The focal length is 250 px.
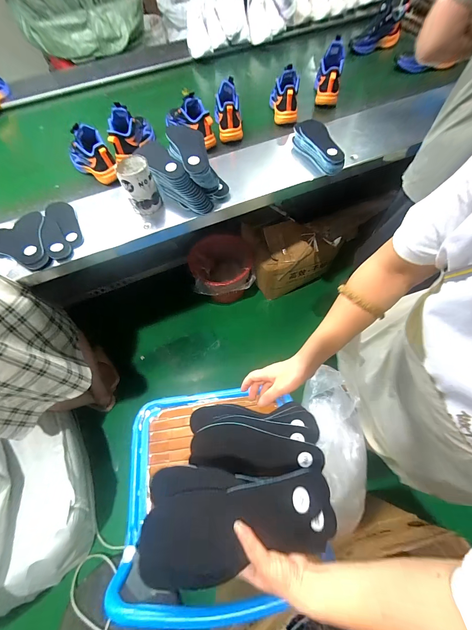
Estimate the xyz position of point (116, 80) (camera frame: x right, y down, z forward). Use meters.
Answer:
(-0.563, -1.106, 1.202)

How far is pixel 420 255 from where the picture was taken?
0.287 metres

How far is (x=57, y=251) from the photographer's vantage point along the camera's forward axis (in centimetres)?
66.2

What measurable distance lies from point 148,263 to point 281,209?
671mm

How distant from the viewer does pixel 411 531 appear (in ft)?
1.892

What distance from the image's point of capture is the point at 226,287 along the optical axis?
114.2cm

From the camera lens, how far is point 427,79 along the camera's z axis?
1.375 metres

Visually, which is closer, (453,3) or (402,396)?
(402,396)

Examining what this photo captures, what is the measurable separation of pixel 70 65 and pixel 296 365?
100.86 inches

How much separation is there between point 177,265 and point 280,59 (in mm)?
1428

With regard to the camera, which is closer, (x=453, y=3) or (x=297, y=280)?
(x=453, y=3)

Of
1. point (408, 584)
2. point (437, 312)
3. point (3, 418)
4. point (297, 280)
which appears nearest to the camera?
point (437, 312)

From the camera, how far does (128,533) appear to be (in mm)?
508

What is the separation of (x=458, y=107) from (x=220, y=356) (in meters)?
1.094

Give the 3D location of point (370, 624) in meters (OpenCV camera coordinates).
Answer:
(0.142, 0.327, 0.268)

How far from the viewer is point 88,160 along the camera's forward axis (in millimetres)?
805

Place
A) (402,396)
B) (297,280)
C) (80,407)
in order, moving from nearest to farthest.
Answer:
(402,396)
(80,407)
(297,280)

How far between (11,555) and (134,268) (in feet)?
3.523

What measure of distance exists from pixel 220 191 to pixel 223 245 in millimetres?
515

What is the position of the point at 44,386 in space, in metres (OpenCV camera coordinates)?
(-0.513, 0.191, 0.681)

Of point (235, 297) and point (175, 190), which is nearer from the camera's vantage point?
point (175, 190)

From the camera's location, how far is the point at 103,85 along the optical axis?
1.186m

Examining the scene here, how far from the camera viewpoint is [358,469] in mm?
683
